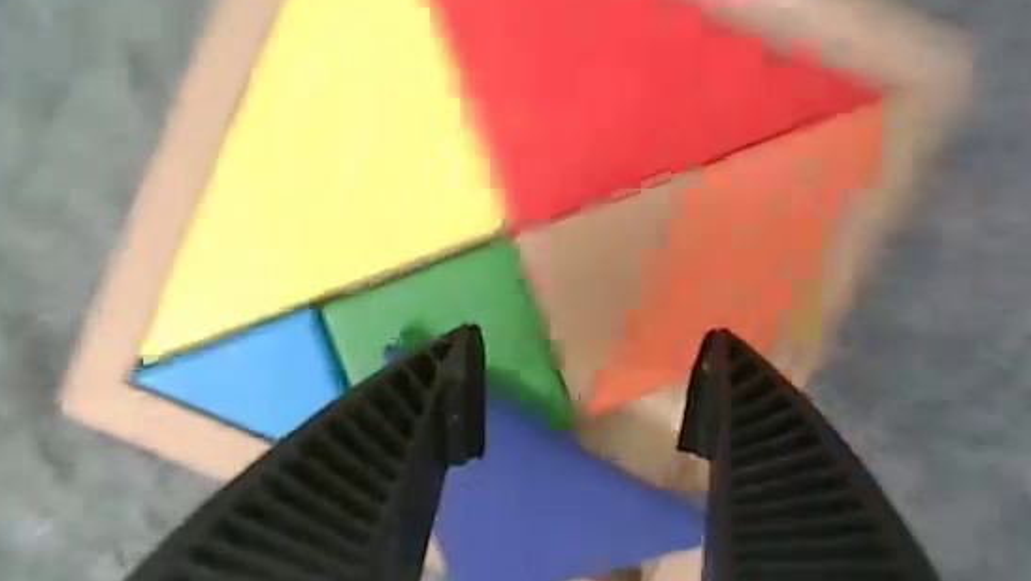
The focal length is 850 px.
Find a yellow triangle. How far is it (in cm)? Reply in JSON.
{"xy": [351, 176], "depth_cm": 14.9}
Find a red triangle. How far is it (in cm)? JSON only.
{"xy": [605, 85], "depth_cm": 14.8}
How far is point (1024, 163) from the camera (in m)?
0.16
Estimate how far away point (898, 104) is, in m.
0.15
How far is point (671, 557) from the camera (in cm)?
15.8
